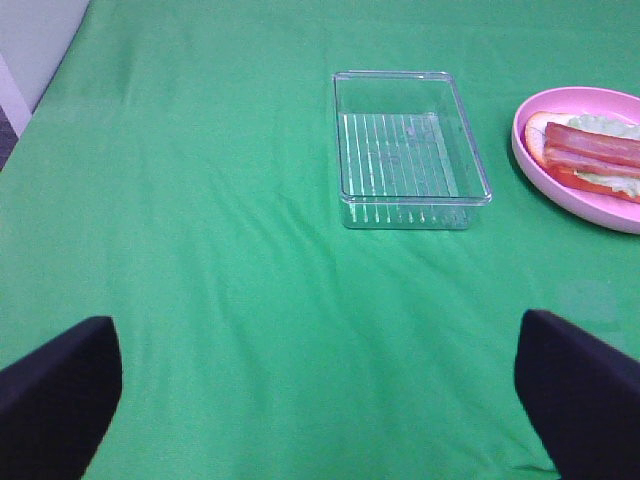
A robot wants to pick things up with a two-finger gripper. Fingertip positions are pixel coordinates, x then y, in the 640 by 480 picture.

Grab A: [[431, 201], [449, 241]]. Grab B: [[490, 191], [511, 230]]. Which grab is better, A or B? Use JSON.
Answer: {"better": "A", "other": "finger_hits_object"}

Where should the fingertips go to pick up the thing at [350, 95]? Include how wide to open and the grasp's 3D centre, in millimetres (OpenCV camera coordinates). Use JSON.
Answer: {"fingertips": [[440, 167], [488, 168]], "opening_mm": 48, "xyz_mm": [148, -50, 501]}

